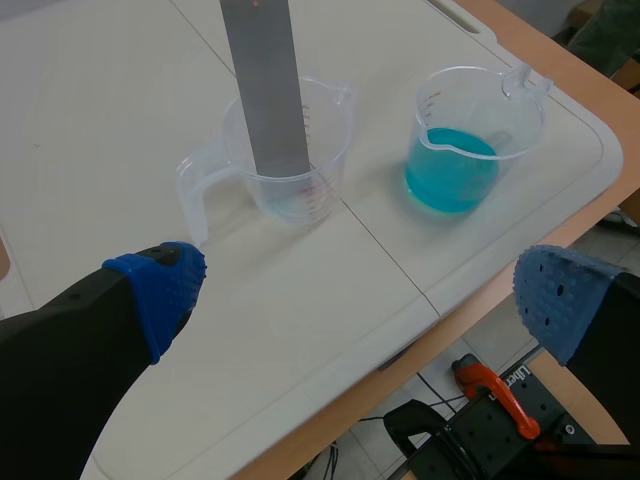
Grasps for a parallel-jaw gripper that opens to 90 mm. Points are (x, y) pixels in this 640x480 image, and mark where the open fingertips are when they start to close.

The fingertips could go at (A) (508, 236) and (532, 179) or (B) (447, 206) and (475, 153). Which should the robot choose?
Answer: B

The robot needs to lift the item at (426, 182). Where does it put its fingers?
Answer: [[399, 156], [518, 177]]

